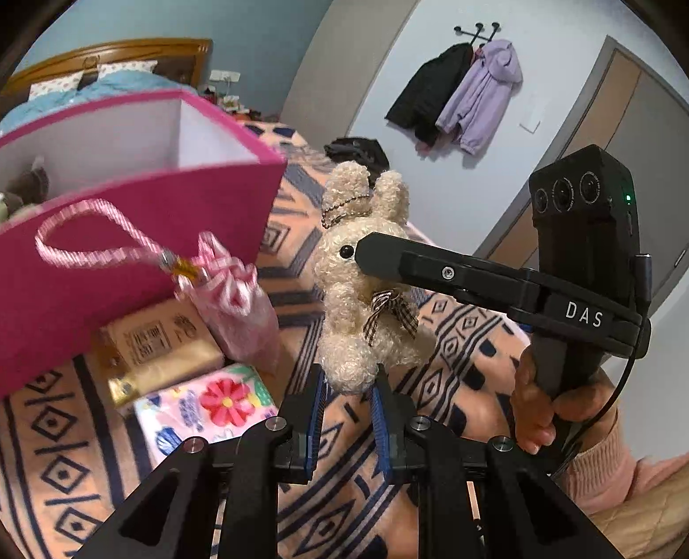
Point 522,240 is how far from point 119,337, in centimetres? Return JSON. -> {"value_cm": 142.0}
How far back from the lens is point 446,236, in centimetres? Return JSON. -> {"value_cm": 138.8}
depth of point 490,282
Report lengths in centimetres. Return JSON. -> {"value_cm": 9.3}
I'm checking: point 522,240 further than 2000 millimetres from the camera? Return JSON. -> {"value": false}
